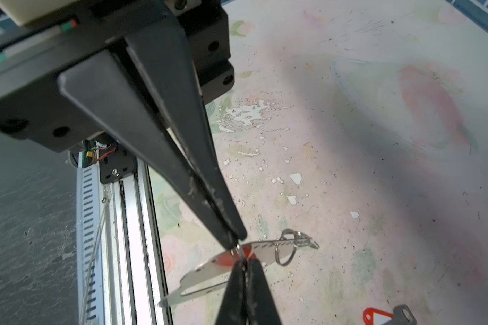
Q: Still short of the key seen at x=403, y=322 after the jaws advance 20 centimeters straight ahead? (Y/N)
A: N
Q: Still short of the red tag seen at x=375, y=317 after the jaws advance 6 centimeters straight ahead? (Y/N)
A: Y
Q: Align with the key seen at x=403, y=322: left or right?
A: right
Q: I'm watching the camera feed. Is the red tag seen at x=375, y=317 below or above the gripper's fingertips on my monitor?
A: below
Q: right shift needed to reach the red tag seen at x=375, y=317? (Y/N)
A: Y
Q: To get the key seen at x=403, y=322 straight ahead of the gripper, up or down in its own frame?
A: down
